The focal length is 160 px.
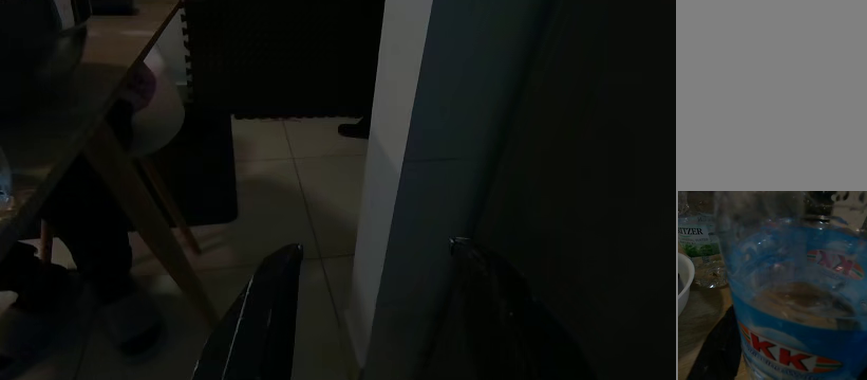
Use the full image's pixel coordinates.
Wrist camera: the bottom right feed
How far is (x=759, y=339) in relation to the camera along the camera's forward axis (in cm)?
6.4

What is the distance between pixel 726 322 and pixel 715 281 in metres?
0.182

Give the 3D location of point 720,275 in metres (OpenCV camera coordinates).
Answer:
(-0.075, -0.014, 0.239)

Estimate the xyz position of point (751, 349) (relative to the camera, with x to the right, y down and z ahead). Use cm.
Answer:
(-0.9, 2.8, 7.0)

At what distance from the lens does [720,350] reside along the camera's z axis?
0.069m

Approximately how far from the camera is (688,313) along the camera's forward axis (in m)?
0.204

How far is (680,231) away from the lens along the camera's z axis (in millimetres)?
198

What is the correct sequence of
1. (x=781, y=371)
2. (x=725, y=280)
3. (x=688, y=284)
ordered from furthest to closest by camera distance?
(x=725, y=280), (x=688, y=284), (x=781, y=371)

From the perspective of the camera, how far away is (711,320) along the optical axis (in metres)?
0.198

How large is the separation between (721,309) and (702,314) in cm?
2.2

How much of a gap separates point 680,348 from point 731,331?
0.429 ft

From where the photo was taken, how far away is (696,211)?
0.605 feet

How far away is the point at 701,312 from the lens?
207 mm

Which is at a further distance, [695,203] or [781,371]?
[695,203]

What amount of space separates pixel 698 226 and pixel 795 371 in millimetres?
191

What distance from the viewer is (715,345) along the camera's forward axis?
0.068 metres

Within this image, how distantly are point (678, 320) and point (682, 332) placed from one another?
0.78 inches

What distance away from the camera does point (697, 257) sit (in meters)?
0.214

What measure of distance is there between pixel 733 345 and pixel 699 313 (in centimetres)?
14.9

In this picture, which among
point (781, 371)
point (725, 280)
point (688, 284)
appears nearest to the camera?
point (781, 371)

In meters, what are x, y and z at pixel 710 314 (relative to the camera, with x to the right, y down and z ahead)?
(-0.077, 0.036, 0.205)

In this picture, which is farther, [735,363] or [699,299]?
[699,299]

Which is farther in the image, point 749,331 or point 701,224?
point 701,224
